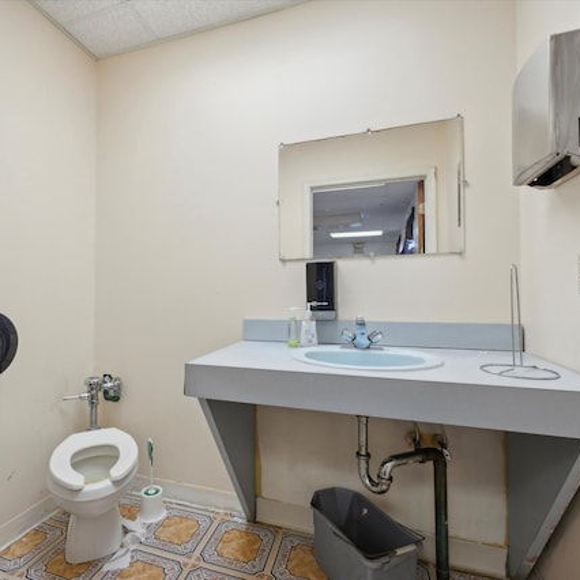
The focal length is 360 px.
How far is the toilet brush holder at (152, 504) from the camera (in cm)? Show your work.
Endpoints: (152, 484), (152, 523)
Actual span ≈ 18.9 cm
Span in the image = 523 − 484 = 39 px
Distance from the camera = focal length × actual span ÷ span in the image = 360 × 18.9 ÷ 39 = 174.5 cm
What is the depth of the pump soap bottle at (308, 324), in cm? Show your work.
Endpoints: (307, 302), (309, 346)
Actual span ≈ 19.5 cm
Span in the image = √((309 − 307)² + (346 − 302)²) = 44 px
Distance from the camera = focal length × actual span ÷ span in the image = 360 × 19.5 ÷ 44 = 159.5 cm
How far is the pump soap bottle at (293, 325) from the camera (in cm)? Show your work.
Endpoints: (295, 307), (293, 348)
Actual span ≈ 18.7 cm
Span in the image = √((295 − 293)² + (348 − 307)²) = 41 px
Distance from the camera = focal length × actual span ÷ span in the image = 360 × 18.7 ÷ 41 = 164.2 cm
